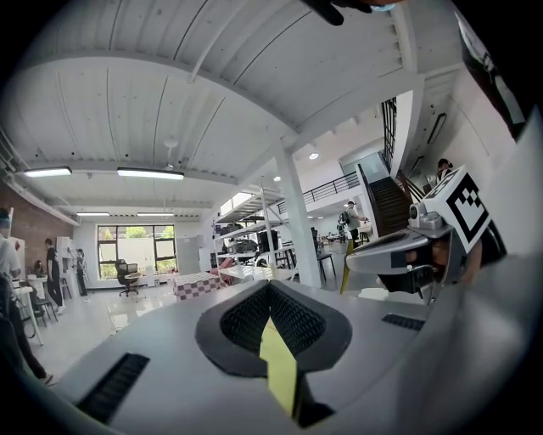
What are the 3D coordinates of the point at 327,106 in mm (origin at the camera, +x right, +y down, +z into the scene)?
(888, -1744, 1523)

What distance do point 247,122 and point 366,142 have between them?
26.886ft

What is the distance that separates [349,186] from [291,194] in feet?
23.07

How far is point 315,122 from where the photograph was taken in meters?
1.70

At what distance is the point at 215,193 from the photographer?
12.838 feet

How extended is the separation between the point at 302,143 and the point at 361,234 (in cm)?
271.9

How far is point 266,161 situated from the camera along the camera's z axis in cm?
241.6

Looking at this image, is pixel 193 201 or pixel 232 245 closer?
pixel 232 245

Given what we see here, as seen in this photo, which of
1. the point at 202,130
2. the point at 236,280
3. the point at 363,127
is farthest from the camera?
the point at 363,127

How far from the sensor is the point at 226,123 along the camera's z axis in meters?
1.61

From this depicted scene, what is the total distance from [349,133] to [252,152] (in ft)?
20.16

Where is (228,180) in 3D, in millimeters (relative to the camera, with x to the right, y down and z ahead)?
(-1051, -953, 3081)

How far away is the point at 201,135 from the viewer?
5.575 feet

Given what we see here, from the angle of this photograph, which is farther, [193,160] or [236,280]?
[236,280]

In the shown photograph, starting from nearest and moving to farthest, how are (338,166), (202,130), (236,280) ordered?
(202,130)
(236,280)
(338,166)

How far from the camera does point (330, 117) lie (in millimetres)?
1546

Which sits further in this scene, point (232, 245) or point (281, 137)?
point (232, 245)

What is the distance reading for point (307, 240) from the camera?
182.6 centimetres

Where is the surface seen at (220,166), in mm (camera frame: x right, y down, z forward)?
(-1126, -1155, 2660)

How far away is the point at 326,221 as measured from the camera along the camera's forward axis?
25.316 ft

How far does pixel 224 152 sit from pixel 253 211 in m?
1.32

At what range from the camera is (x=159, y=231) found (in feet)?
13.81

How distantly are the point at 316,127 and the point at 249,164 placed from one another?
1.66 meters
